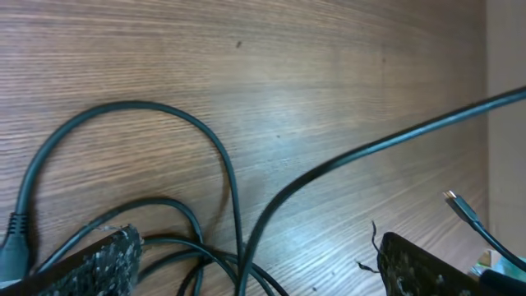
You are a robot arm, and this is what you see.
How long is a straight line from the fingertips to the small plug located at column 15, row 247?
15.4 centimeters.
